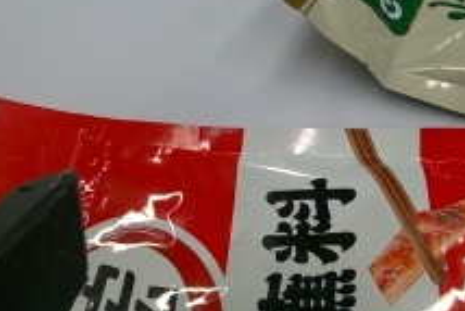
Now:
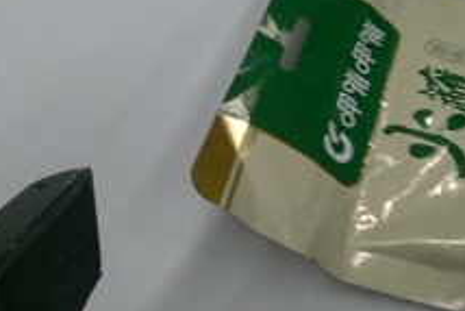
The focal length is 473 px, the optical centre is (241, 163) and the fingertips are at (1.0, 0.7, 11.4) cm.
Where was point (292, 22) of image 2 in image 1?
out of view
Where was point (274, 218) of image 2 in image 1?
[338, 32]
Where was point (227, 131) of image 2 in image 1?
out of view
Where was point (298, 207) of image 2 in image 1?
[357, 31]
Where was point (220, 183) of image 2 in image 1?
[301, 1]
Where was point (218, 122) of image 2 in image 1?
out of view
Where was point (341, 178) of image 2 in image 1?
[392, 29]
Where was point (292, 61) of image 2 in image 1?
out of view
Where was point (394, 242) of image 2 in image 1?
[430, 68]
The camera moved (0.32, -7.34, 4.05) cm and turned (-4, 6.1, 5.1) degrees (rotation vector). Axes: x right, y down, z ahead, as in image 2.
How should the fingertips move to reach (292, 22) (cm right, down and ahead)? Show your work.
In image 1: out of view, so can't triangulate
Depth by eye ≈ 15.4 cm
Right of the camera = (x − centre x) × depth ÷ focal length = (292 − 241) × 15.4 ÷ 473 = 1.7 cm
Down from the camera = (y − centre y) × depth ÷ focal length = (22 − 163) × 15.4 ÷ 473 = -4.6 cm
Offset = (right, down, depth) − fingertips = (1.7, -4.6, 15.4) − (1.0, 0.7, 11.4) = (0.7, -5.3, 4.0) cm
Between the fingers? no
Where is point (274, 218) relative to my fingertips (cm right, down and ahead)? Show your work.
In image 1: (338, 32)
Lens distortion: small
Corrected for the turn = (338, 32) rotated by (4, -6.1, -5.1) degrees = (275, -8)
Disparity in y = -8 − 218 = -226 px
Pixels from centre = -8 − 163 = -171 px
Depth = (focal length × move down − pixels from centre × move ahead) ÷ disparity = (473 × (-7.34) − (-171) × 4.05) ÷ (-226) = (-3471.82 − (-692.55)) ÷ (-226) = -2779.27 ÷ (-226) = 12.3 cm
Right of the camera = (x − centre x) × depth ÷ focal length = (274 − 241) × 12.3 ÷ 473 = 0.9 cm
Down from the camera = (y − centre y) × depth ÷ focal length = (218 − 163) × 12.3 ÷ 473 = 1.4 cm
Offset = (right, down, depth) − fingertips = (0.9, 1.4, 12.3) − (1.0, 0.7, 11.4) = (-0.1, 0.7, 0.9) cm
Between the fingers? maybe
